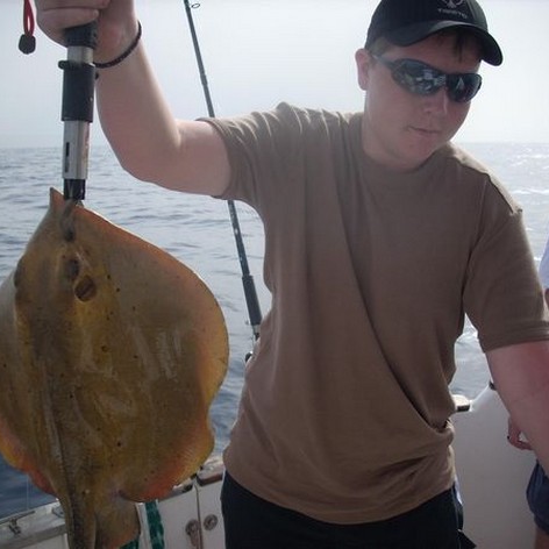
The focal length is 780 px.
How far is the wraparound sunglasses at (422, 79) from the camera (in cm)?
109.4
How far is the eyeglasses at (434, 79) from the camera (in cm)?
109.4
